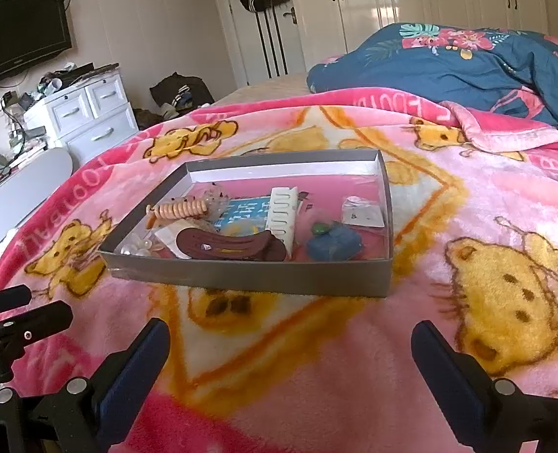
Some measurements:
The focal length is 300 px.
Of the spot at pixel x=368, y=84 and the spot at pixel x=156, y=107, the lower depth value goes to the spot at pixel x=368, y=84.
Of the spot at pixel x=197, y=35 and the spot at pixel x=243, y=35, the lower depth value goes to the spot at pixel x=197, y=35.
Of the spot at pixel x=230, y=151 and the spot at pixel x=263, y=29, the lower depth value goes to the spot at pixel x=230, y=151.
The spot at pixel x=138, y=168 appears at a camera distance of 0.6 m.
